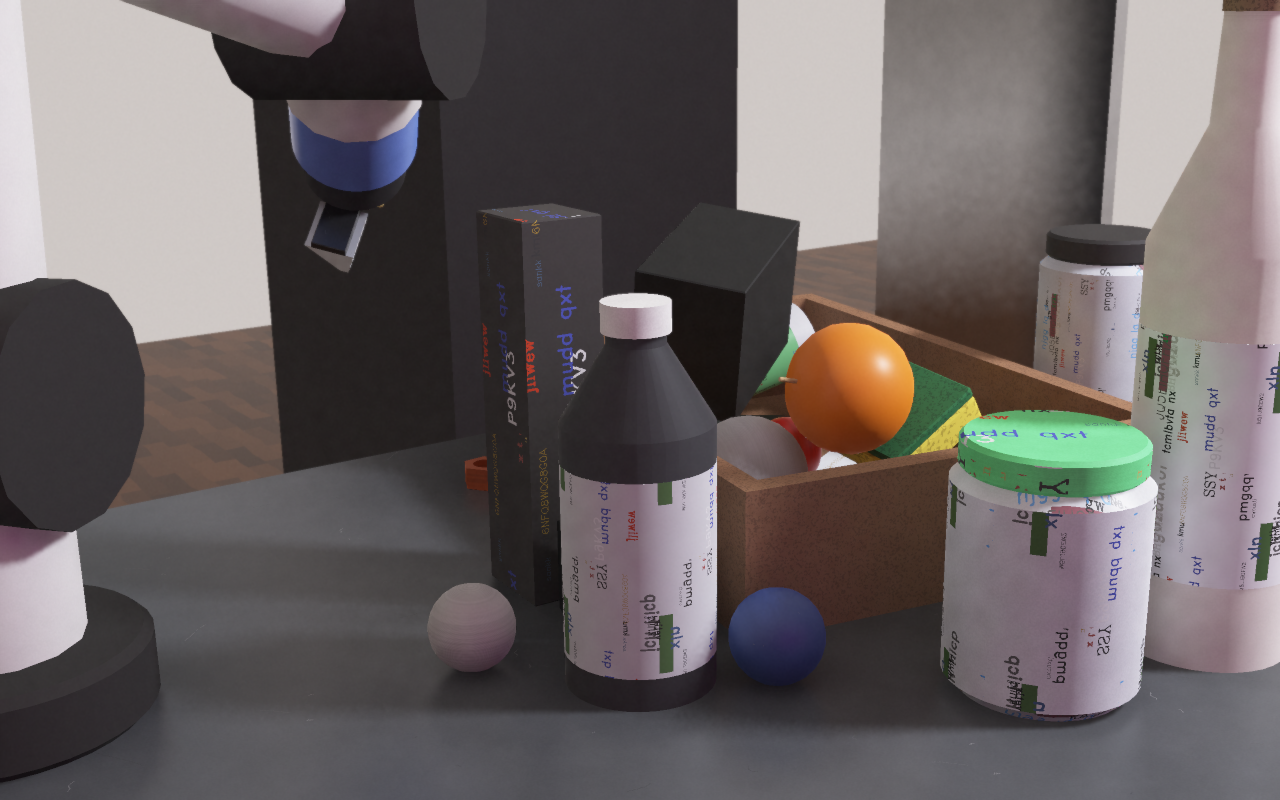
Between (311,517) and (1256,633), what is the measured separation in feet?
1.685

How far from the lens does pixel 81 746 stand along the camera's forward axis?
579 mm

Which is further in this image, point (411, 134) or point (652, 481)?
point (411, 134)

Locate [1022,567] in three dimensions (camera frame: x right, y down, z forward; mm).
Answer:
(154, 68, 584)

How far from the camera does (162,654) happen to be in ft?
2.220

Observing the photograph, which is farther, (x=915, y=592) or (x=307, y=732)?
(x=915, y=592)

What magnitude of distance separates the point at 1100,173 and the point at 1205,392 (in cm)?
201.2

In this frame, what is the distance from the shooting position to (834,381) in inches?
29.52

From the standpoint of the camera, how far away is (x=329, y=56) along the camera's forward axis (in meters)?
0.699

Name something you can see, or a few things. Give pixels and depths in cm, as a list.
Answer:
- jar (1048, 563): 57.9 cm
- ball (471, 627): 63.4 cm

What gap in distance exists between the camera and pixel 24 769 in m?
0.566

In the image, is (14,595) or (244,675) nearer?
(14,595)

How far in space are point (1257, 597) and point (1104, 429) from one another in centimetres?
10.7

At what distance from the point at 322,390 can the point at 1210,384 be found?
1.854 meters

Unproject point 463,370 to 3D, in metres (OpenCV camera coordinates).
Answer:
(-0.234, -0.039, 1.924)

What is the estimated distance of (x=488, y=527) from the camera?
32.81 inches

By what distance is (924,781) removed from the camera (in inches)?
21.99

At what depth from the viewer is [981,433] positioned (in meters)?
0.610
